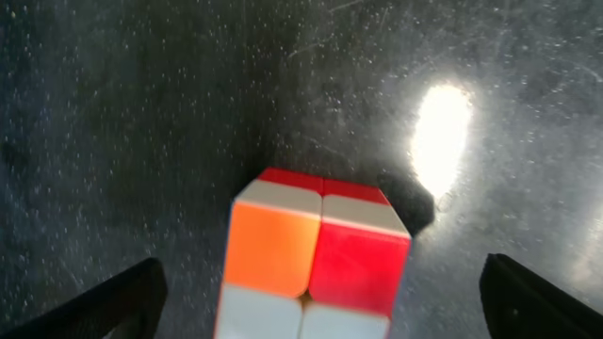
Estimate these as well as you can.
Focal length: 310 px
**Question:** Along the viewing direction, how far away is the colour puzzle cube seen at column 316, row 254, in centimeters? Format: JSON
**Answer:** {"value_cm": 9}

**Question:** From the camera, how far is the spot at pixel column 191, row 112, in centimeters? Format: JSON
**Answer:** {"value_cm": 14}

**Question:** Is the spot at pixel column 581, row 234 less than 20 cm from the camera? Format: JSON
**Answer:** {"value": true}

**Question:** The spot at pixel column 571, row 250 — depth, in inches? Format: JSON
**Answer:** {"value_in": 5}

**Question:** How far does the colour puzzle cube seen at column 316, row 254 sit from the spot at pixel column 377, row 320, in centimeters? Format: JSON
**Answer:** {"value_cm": 3}

